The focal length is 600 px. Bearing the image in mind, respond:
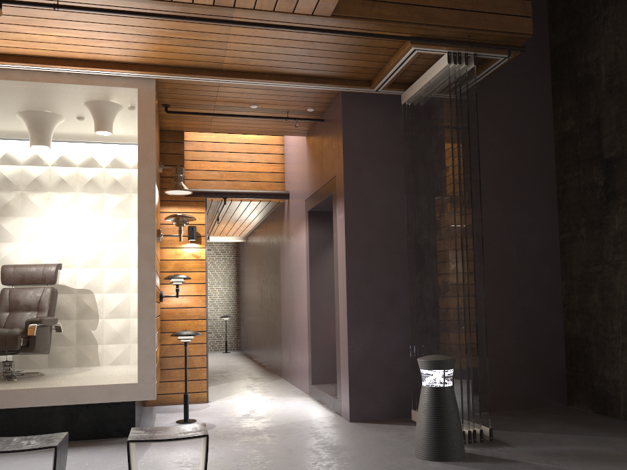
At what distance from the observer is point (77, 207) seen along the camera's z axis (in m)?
6.51

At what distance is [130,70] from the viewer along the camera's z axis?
4.97 m

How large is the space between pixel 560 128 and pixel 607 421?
287 cm

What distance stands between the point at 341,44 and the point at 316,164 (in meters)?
2.09

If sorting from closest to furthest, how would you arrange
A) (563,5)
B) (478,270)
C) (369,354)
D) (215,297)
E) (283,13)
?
(283,13) → (478,270) → (369,354) → (563,5) → (215,297)

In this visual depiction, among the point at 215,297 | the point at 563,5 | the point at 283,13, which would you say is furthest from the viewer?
the point at 215,297

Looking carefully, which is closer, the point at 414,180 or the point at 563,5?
the point at 414,180

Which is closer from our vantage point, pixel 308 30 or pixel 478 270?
pixel 308 30

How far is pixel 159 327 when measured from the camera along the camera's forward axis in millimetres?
6589

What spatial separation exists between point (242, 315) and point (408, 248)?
893 centimetres

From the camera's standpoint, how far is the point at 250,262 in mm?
12349

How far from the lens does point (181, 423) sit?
547 cm

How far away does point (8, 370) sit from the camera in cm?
542

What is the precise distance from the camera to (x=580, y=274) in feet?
18.7

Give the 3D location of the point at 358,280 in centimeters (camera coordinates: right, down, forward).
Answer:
(42, 43, 552)

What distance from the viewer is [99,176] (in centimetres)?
659

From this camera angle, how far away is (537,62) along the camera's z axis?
20.4 ft

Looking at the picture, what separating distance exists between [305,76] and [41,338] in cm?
334

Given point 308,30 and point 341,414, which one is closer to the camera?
point 308,30

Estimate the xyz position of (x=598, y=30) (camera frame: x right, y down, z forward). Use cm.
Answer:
(262, -188, 555)

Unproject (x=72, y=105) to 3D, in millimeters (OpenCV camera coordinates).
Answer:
(-2185, -1170, 5532)

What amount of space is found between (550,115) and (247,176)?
406 cm

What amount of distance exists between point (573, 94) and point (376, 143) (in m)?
2.02
